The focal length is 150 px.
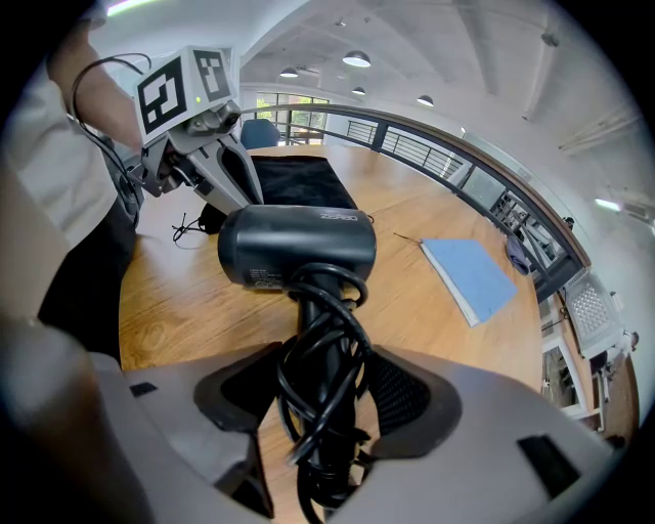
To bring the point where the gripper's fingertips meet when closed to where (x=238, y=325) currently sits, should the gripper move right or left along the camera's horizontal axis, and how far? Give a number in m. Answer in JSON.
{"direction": "left", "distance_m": 0.069}

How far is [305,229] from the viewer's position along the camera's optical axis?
0.102 meters

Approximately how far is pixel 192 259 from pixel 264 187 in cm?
17.2

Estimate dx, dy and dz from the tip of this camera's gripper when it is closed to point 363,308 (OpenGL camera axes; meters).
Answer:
(0.045, 0.011, -0.042)

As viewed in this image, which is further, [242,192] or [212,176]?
[242,192]

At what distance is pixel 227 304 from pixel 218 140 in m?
0.181

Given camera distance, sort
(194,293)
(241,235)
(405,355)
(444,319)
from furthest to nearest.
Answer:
(444,319)
(194,293)
(241,235)
(405,355)

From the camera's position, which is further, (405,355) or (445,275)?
(445,275)

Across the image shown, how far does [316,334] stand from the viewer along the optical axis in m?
0.088

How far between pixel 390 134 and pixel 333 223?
6.697 metres

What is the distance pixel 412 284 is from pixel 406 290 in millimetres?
16

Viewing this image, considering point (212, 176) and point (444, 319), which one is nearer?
point (212, 176)

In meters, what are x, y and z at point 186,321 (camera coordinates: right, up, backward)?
(-0.130, -0.051, -0.110)

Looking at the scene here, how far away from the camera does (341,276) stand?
9.9 centimetres

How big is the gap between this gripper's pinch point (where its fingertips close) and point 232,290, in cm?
9.6

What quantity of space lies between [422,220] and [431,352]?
26.3 cm

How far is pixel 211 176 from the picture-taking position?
0.115 m

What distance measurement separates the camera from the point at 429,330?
14.1cm

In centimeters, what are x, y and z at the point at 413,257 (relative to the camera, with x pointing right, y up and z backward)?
(13.0, 1.4, -20.8)

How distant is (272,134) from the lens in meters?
1.231

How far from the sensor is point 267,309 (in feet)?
0.439

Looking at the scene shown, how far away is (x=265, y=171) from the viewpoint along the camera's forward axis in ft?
0.969

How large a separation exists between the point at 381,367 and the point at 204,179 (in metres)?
0.206

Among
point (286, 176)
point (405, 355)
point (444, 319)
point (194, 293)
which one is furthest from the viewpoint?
point (286, 176)

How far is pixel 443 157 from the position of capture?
11.686 feet

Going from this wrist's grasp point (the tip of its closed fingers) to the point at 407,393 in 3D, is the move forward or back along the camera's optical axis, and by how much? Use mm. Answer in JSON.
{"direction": "back", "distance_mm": 57}

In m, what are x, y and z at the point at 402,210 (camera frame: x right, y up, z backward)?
(0.164, 0.120, -0.297)
